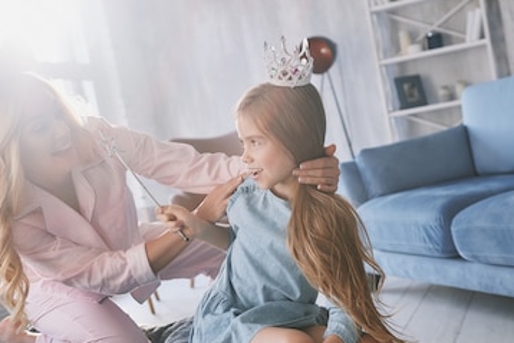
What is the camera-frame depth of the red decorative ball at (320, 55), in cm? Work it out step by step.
Edge pixels: (322, 36), (322, 74)
True span parallel to the image plane ≈ 25.9 cm
Span in pixels = 74 − 36 = 38 px
Focal length ≈ 750 px
Distance from the camera = focal length × true span ÷ span in pixels = 750 × 25.9 ÷ 38 = 511.2 cm
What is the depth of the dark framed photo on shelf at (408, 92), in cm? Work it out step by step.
Edge pixels: (406, 75), (414, 107)
True span parallel to the image plane ≈ 22.5 cm
Span in pixels = √((414 − 406)² + (107 − 75)²) = 33 px
Distance from the camera = focal length × true span ÷ span in pixels = 750 × 22.5 ÷ 33 = 511.4 cm
